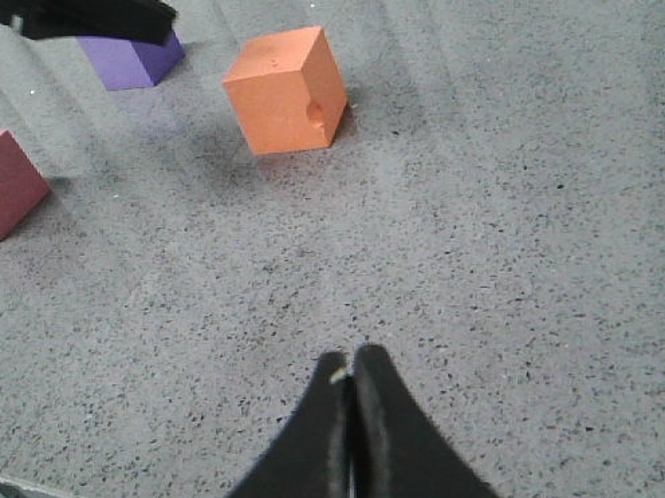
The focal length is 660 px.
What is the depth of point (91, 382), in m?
0.348
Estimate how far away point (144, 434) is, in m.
0.312
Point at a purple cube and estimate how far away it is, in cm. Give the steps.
Location: (126, 63)
Edges: (91, 63), (179, 60)
Apparent span = √((179 − 91)² + (63 − 60)²) = 88 px
Actual span ≈ 8.1 cm
Distance from the camera = focal length × actual span / apparent span = 660 × 8.1 / 88 = 60.8 cm
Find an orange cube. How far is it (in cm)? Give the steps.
Location: (283, 86)
Edges: (272, 35), (298, 150)
Apparent span = √((298 − 272)² + (150 − 35)²) = 118 px
Actual span ≈ 8.2 cm
Distance from the camera = focal length × actual span / apparent span = 660 × 8.2 / 118 = 45.9 cm
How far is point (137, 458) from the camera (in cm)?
30.3
